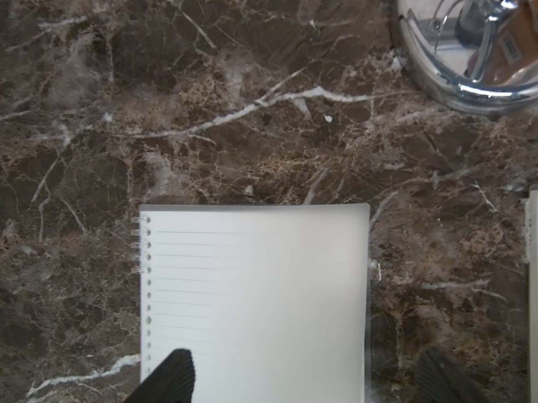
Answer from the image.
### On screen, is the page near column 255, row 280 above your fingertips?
yes

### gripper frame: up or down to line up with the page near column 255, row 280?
down

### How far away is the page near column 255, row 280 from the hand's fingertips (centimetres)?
13.5 cm

